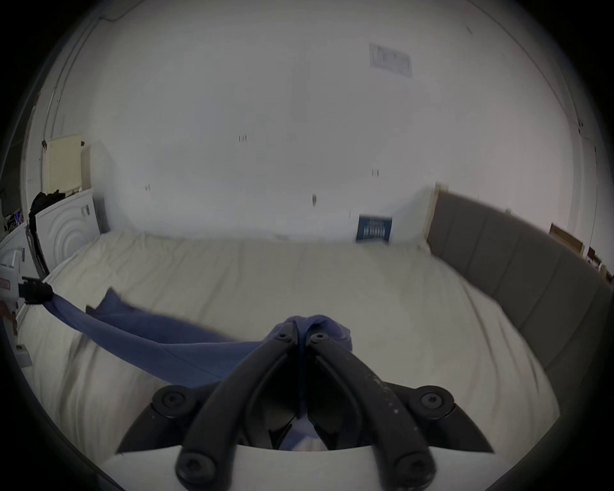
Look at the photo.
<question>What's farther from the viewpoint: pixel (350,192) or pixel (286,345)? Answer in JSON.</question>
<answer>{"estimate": "pixel (350,192)"}</answer>
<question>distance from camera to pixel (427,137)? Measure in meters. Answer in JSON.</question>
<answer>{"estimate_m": 0.671}</answer>
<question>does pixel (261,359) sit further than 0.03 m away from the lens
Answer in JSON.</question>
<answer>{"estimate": true}</answer>
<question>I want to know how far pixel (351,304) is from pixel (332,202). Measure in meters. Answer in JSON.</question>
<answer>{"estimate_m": 0.526}</answer>
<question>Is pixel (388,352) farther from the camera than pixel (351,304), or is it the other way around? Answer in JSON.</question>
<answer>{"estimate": "pixel (351,304)"}</answer>
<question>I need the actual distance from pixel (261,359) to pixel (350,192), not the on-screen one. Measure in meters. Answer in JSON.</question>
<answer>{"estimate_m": 0.825}</answer>
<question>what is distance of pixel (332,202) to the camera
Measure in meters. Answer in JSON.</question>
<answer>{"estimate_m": 0.823}</answer>
